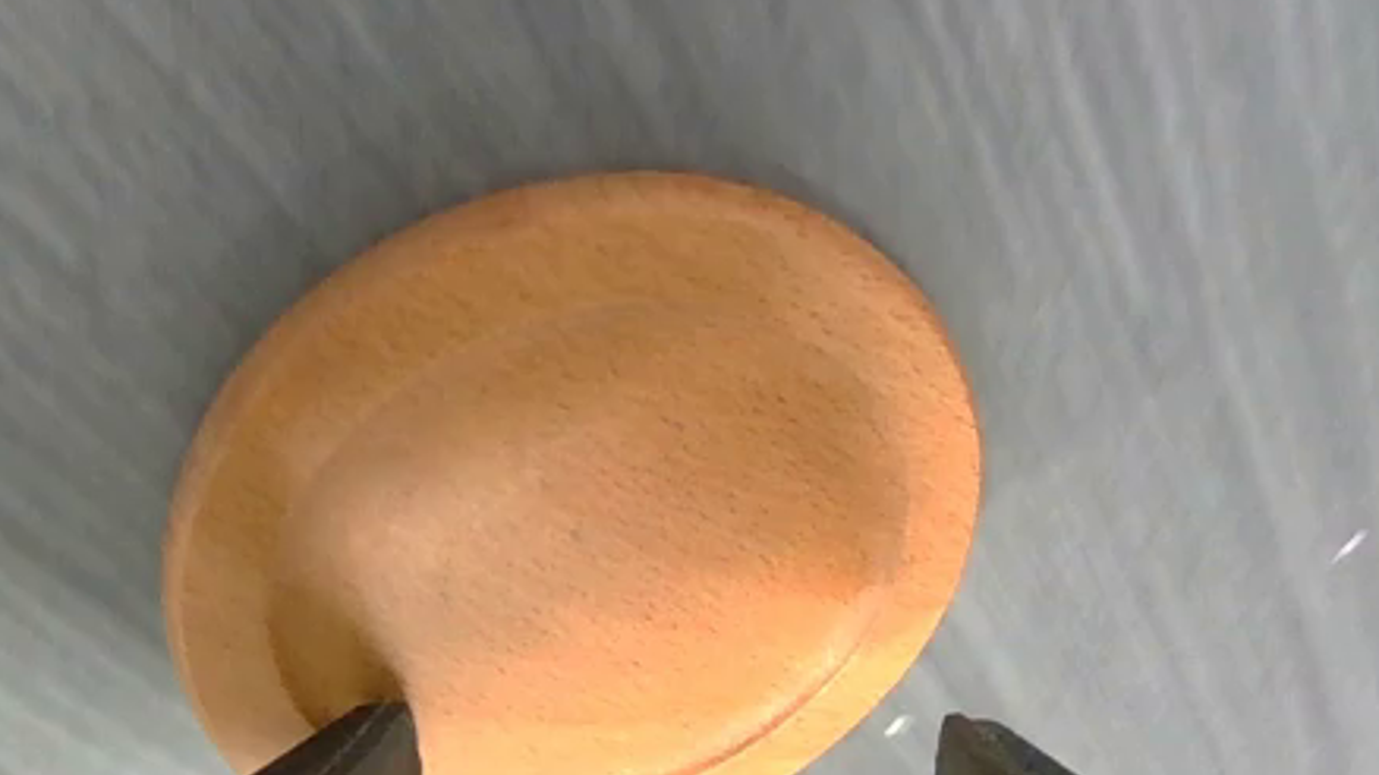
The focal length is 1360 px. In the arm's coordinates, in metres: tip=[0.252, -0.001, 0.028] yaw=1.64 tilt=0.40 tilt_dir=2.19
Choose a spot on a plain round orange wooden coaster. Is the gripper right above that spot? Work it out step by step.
Plain round orange wooden coaster: pixel (580, 486)
Spot straight below the gripper: (639, 683)
Error right in the picture ≈ -0.006 m
Error up in the picture ≈ 0.028 m
Picture right, in the arm's axes = (cos(yaw), sin(yaw)) = (cos(1.64), sin(1.64)) = (-0.069, 0.998)
Picture up, in the arm's axes = (-sin(yaw), cos(yaw)) = (-0.998, -0.069)
Move = error right × picture right + error up × picture up = -0.006 × (-0.069, 0.998) + 0.028 × (-0.998, -0.069) = (-0.028, -0.008) m
Target = tip + move = (0.252, -0.001) + (-0.028, -0.008) = (0.224, -0.009) m
Length of the move = √((-0.028)² + (-0.008)²) = 0.029 m
Lined up (within 0.02 m)? 0.029 ≥ 0.02, so no
